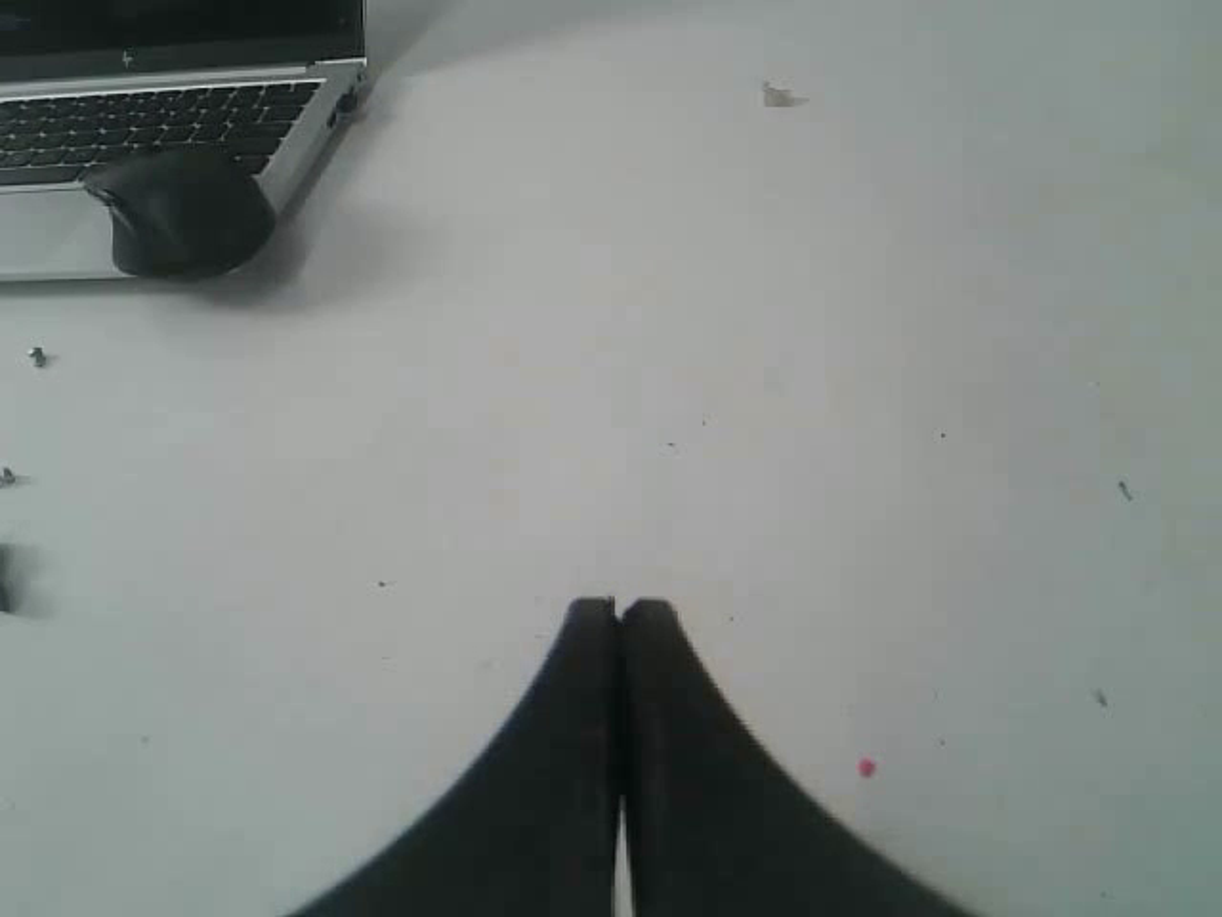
Suppose the laptop gets bumped rightward in the photo. Does that move it toward the centre?
=> yes
Of the two sideways gaps around the laptop, is the gap to the left border the smaller one?
=> yes
